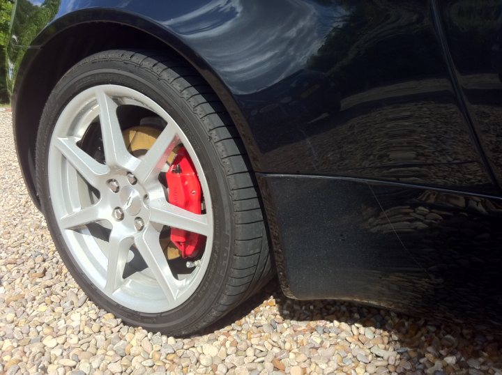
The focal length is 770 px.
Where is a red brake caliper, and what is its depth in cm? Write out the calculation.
Pixel: (185, 200)
Edges: (180, 147), (189, 257)
Apparent size = √((189 − 180)² + (257 − 147)²) = 110 px
Real size ≈ 25.7 cm
Distance from the camera = focal length × real size ÷ apparent size = 770 × 25.7 ÷ 110 = 179.9 cm
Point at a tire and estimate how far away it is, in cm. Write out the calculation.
Pixel: (124, 201)
Edges: (90, 56), (206, 326)
Apparent size = √((206 − 90)² + (326 − 56)²) = 294 px
Real size ≈ 68.9 cm
Distance from the camera = focal length × real size ÷ apparent size = 770 × 68.9 ÷ 294 = 180.5 cm
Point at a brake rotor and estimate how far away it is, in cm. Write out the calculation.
Pixel: (139, 149)
Edges: (139, 127), (173, 258)
Apparent size = √((173 − 139)² + (258 − 127)²) = 135 px
Real size ≈ 34.5 cm
Distance from the camera = focal length × real size ÷ apparent size = 770 × 34.5 ÷ 135 = 196.8 cm
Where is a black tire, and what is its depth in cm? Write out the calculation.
Pixel: (216, 163)
Edges: (118, 50), (231, 309)
Apparent size = √((231 − 118)² + (309 − 50)²) = 283 px
Real size ≈ 61.3 cm
Distance from the camera = focal length × real size ÷ apparent size = 770 × 61.3 ÷ 283 = 166.8 cm
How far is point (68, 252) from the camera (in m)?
2.004
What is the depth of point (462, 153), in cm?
137.9
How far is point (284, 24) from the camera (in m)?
1.469
